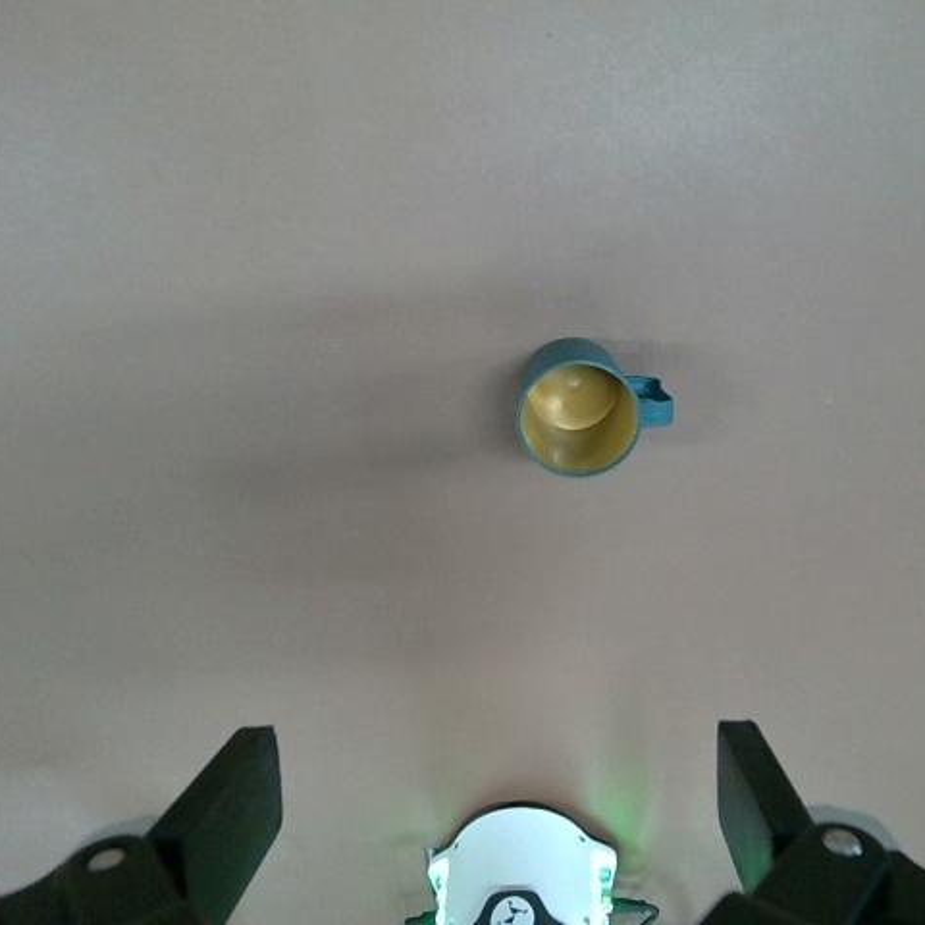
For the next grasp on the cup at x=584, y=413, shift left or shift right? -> My answer: right.
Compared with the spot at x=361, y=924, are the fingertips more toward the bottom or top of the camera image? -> The fingertips are nearer the top of the camera image than the spot at x=361, y=924.
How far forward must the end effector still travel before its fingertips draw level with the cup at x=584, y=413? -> Roughly 0.427 m ahead of the tips.
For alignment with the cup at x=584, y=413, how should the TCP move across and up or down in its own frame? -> Move the gripper 0.043 m to the right and 0.051 m up.
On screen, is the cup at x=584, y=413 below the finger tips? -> No.
